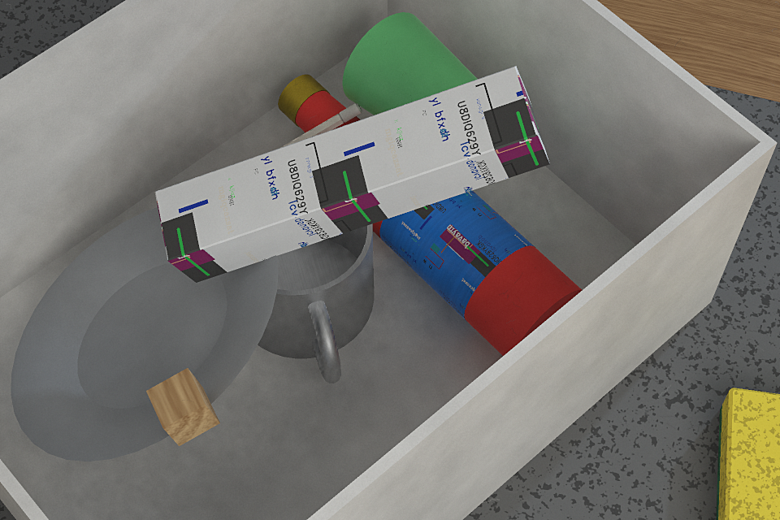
width of the block at x=183, y=407 (millimeters) = 25
the plate at x=130, y=341 depth from viewpoint (millimeters) = 768
the box at x=352, y=176 grip opening (millimeters) = 54
